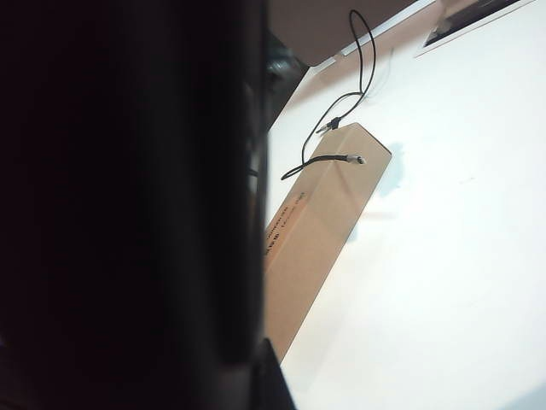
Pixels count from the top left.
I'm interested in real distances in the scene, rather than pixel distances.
The point at column 392, row 255 and the point at column 506, row 317 are 13cm apart.
Between the point at column 369, row 295 and the point at column 504, row 18, the one lying at greater depth is the point at column 504, row 18.
Comparing how far the point at column 440, row 160 and the point at column 376, row 377 are from the camera, the nearer is the point at column 376, row 377.
